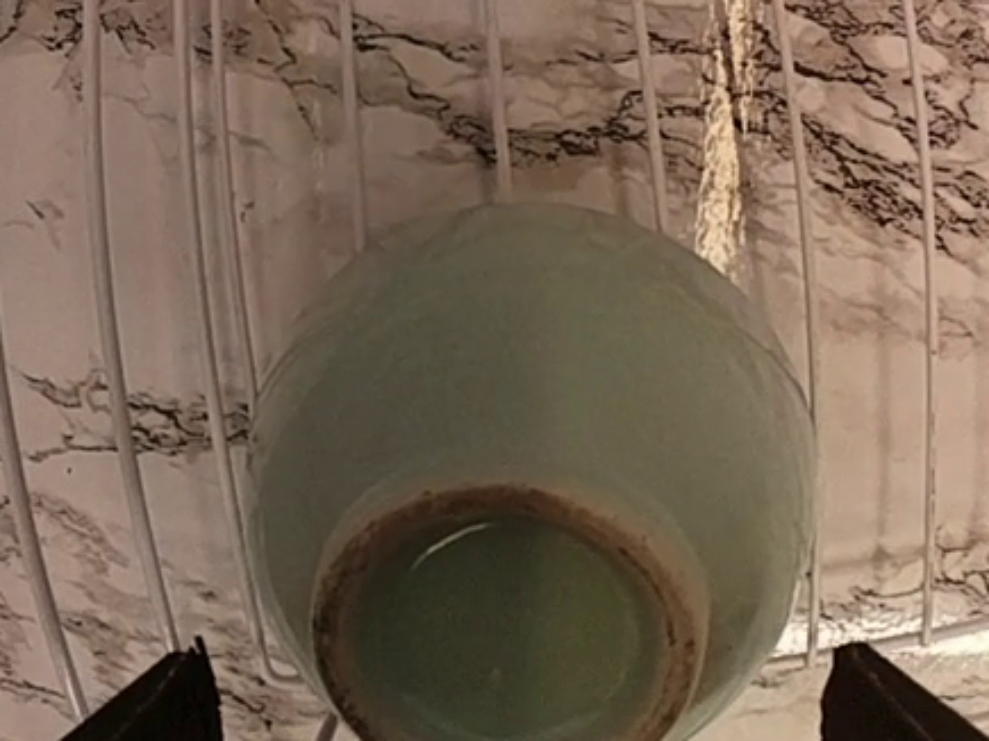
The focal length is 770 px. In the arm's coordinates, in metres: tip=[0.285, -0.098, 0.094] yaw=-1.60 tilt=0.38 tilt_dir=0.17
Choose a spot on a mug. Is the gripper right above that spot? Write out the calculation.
Mug: pixel (533, 462)
Going straight down, the gripper lands at: (520, 684)
Offset right in the image ≈ 0.002 m
Offset up in the image ≈ 0.032 m
Image right, in the arm's axes = (cos(yaw), sin(yaw)) = (cos(-1.60), sin(-1.60)) = (-0.029, -1.000)
Image up, in the arm's axes = (-sin(yaw), cos(yaw)) = (1.000, -0.029)
Move = offset right × image right + offset up × image up = 0.002 × (-0.029, -1.000) + 0.032 × (1.000, -0.029) = (0.032, -0.003) m
New position = tip + move = (0.285, -0.098) + (0.032, -0.003) = (0.317, -0.101) m
Length of the move = √(0.032² + (-0.003)²) = 0.032 m
Lined up (within 0.02 m)? 0.032 ≥ 0.02, so no
